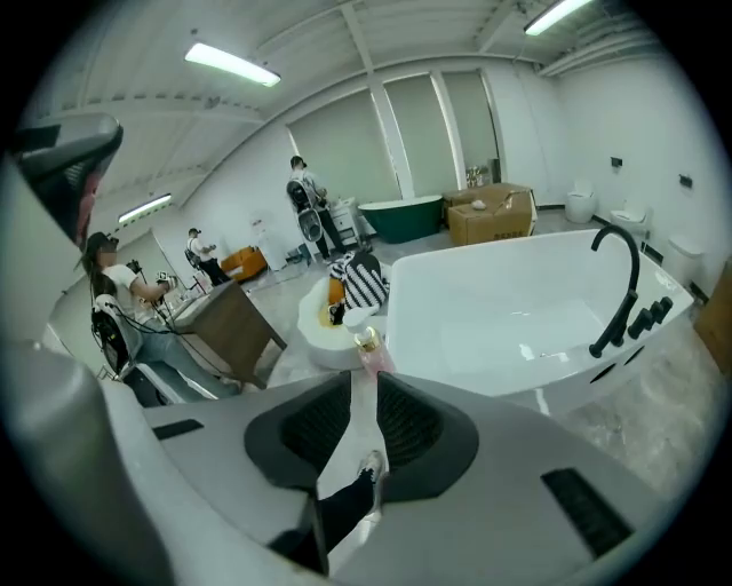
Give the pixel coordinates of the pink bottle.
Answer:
(370, 348)

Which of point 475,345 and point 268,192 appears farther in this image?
point 268,192

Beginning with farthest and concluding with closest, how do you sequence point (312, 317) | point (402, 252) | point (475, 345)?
point (402, 252) → point (312, 317) → point (475, 345)

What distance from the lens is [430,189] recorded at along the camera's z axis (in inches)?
96.28

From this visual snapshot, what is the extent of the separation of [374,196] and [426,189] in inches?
33.57

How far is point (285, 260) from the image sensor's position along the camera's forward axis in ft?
10.976

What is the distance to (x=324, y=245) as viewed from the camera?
8.624 feet

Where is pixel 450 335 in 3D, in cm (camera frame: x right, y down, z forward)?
(43.0, 23.9, 82.4)

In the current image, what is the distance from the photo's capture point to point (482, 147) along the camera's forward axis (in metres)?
1.906

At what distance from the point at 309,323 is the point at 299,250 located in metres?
2.417

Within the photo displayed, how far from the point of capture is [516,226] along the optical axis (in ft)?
4.324

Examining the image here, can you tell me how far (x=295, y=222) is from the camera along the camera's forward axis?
2.975 m

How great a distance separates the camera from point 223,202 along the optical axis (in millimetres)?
2834

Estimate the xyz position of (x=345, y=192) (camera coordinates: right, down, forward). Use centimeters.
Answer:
(-35.4, -166.3, 273.0)

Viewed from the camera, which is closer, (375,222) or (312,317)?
(312,317)

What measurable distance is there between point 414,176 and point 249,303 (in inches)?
109.18

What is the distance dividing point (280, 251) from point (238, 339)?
8.823ft

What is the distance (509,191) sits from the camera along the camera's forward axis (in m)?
1.228
